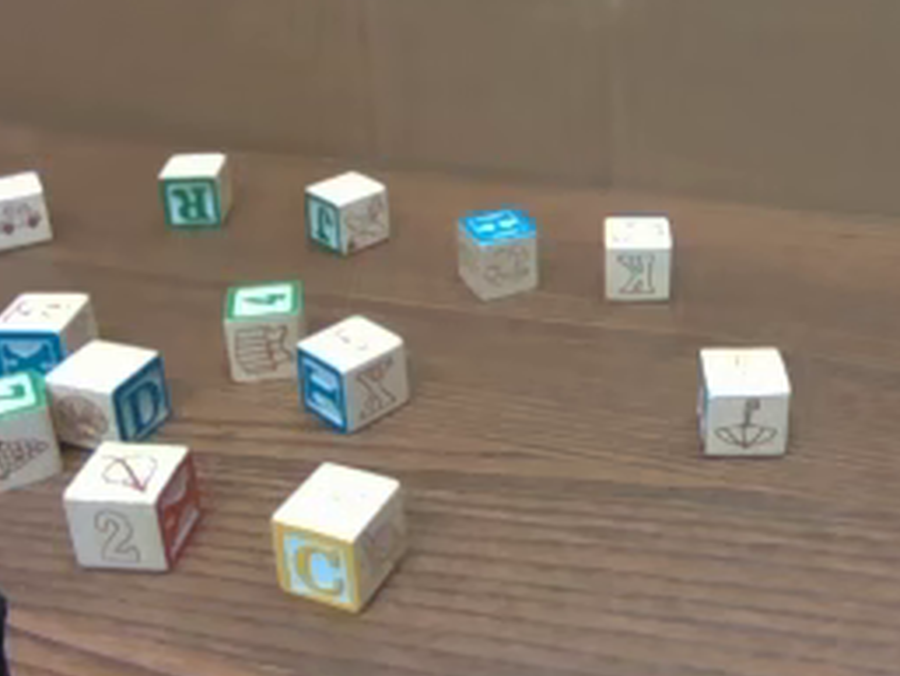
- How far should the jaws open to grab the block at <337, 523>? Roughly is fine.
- Roughly 4 cm.
